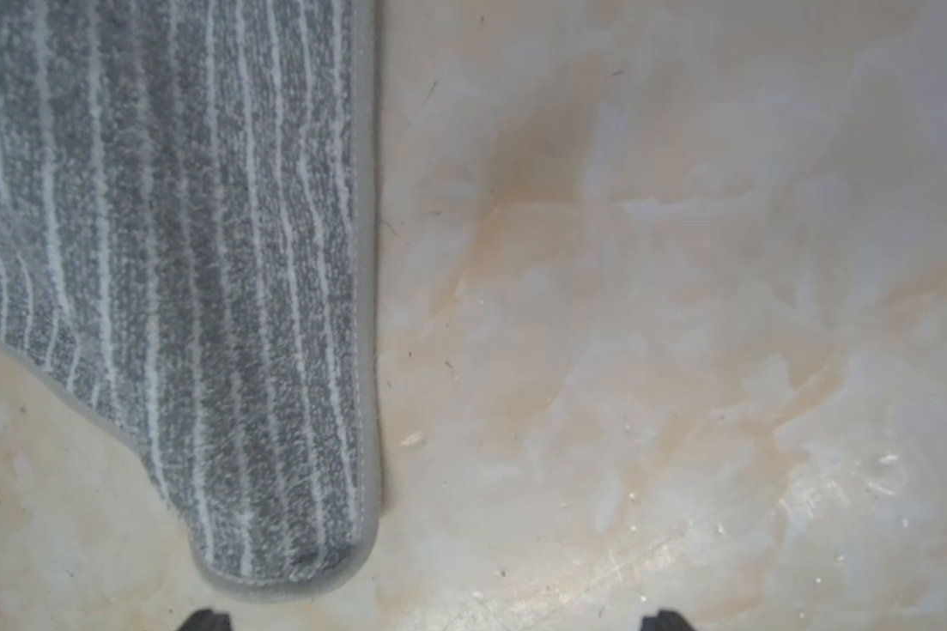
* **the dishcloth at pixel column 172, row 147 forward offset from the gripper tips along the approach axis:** 11 centimeters.
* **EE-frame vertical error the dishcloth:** Up 4 centimeters.
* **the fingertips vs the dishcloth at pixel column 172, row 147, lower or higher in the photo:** Lower.
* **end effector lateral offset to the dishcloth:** Left 9 centimeters.
